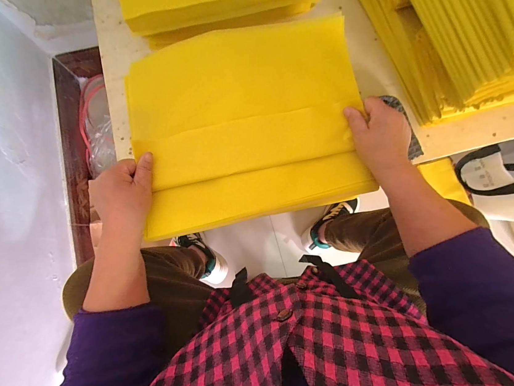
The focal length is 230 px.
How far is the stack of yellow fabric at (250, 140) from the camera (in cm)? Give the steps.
Edge pixels: (131, 145), (360, 99)
Real size ≈ 36.1 cm
Size in the image = √((360 - 131)² + (145 - 99)²) = 234 px
Distance = focal length · real size / size in the image = 230 · 36.1 / 234 = 35.5 cm
